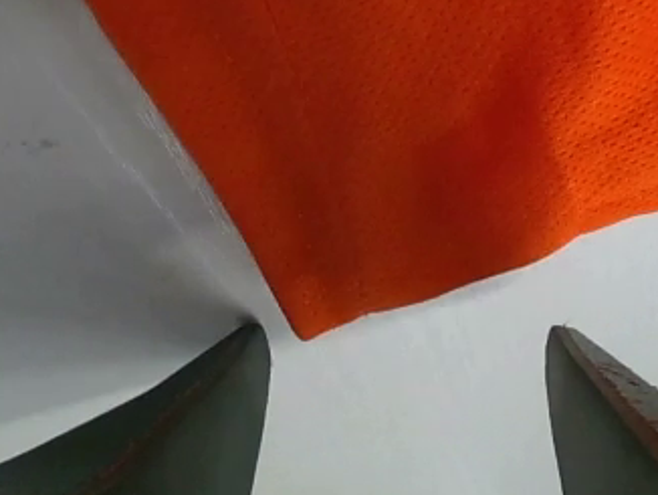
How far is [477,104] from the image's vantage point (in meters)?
0.107

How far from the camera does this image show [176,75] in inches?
3.75

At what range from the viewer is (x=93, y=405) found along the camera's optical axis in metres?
0.150

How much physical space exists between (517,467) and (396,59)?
0.569 ft

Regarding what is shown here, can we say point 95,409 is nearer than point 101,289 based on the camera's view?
No

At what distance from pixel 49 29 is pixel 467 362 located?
11.7 centimetres

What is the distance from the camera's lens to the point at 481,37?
10.0cm

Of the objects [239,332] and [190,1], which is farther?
[239,332]

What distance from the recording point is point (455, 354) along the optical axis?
17.3cm

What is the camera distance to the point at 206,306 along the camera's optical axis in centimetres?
13.6

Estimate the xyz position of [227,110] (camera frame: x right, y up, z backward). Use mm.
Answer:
(-12, 17, -101)

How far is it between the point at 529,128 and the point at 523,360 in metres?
0.088

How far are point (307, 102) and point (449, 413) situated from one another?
0.375ft

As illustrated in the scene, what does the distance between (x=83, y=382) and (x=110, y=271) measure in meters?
0.030

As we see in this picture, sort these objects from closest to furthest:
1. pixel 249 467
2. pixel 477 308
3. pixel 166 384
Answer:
pixel 166 384
pixel 249 467
pixel 477 308

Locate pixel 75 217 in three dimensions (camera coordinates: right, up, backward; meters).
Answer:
(-0.034, 0.004, -0.113)

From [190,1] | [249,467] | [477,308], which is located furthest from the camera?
[477,308]

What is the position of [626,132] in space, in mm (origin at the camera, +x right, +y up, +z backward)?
(43, 17, -111)

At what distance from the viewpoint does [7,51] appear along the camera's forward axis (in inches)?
3.59

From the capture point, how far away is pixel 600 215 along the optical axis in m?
0.122

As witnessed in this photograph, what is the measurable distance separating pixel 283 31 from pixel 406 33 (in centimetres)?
1.6

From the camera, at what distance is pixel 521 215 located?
120 millimetres

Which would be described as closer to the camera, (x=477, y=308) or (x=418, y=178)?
(x=418, y=178)
